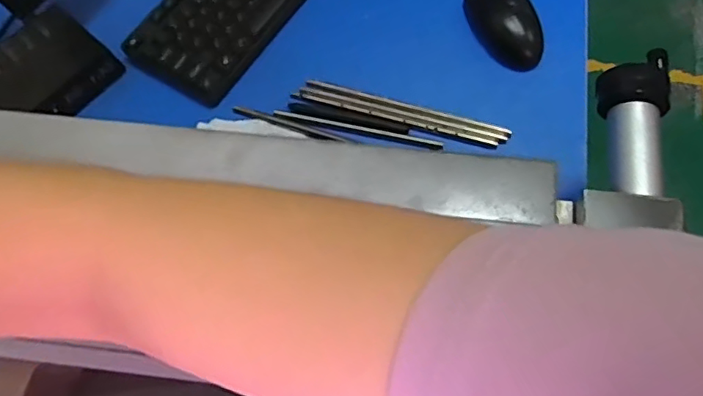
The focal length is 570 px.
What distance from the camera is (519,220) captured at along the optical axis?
0.302 m

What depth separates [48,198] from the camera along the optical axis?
0.600ft

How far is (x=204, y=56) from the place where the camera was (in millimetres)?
580

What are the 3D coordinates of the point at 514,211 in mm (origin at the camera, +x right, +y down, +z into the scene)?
(90, 7, 305)

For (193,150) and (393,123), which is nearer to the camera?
(193,150)

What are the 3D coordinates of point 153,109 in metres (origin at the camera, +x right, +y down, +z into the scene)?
(-0.196, -0.092, 0.601)

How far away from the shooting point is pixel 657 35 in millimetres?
1224

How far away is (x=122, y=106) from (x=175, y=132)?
11.03 inches

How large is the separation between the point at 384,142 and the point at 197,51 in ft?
0.714

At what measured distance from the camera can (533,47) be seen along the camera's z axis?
54.0cm

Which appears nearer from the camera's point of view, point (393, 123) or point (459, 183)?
point (459, 183)

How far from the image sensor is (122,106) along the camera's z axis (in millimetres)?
605

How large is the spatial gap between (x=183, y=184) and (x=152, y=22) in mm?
472

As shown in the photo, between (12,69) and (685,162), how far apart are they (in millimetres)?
1230

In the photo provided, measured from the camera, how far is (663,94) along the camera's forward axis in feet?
1.180

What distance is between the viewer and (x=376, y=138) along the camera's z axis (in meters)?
0.555

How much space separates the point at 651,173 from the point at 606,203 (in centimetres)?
4.4

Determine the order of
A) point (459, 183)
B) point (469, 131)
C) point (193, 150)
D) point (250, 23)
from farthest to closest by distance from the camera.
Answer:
1. point (250, 23)
2. point (469, 131)
3. point (193, 150)
4. point (459, 183)

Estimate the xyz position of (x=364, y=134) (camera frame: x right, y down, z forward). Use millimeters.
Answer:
(15, -64, 558)

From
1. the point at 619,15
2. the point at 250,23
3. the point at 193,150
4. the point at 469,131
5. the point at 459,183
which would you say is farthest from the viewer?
the point at 619,15

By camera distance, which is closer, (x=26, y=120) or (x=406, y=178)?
(x=406, y=178)

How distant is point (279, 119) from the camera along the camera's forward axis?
57.4 centimetres

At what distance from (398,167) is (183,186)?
0.503 feet
